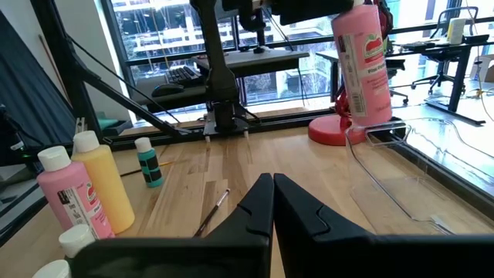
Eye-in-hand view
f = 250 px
For the fingers to point straight at the tall pink paint bottle located at (361,62), how much horizontal and vertical travel is needed?
11.3 cm to the right, 3.8 cm up
Along the direction of approach, how far does the tall pink paint bottle located at (361,62) lie ahead of the tips?
20.0 cm
